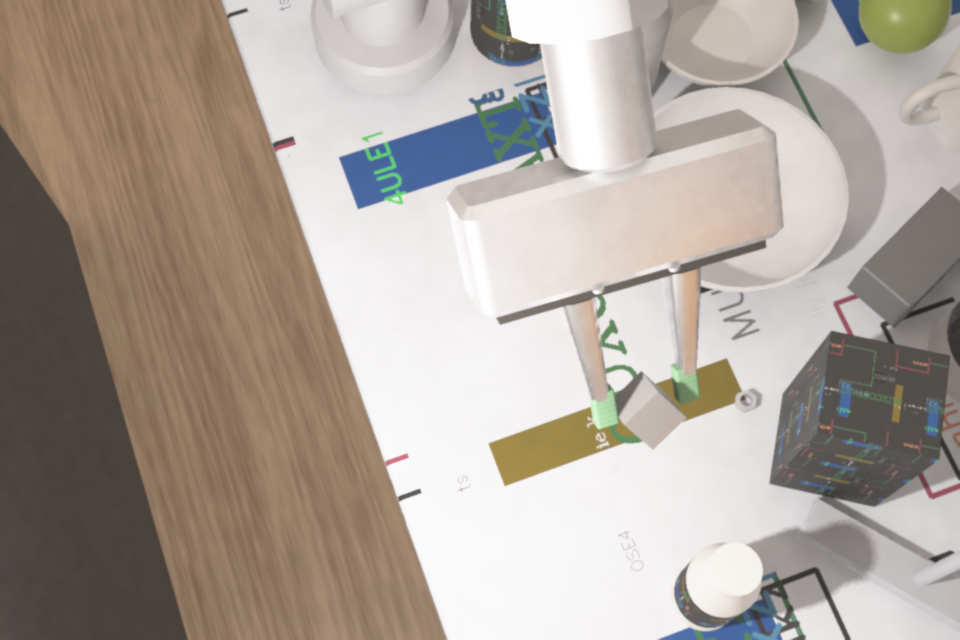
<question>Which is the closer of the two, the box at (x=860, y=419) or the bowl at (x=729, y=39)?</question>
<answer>the box</answer>
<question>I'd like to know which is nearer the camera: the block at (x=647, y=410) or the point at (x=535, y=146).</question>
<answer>the block at (x=647, y=410)</answer>
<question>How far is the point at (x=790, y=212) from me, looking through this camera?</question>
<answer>93 centimetres</answer>
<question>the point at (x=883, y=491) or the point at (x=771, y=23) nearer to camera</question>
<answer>the point at (x=883, y=491)</answer>
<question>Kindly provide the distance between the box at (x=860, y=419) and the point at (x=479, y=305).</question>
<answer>32 centimetres</answer>
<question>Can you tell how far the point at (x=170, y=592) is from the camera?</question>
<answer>144 centimetres</answer>
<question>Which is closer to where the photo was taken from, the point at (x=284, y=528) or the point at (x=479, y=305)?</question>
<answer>the point at (x=479, y=305)</answer>
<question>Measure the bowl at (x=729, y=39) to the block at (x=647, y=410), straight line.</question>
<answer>49 centimetres</answer>
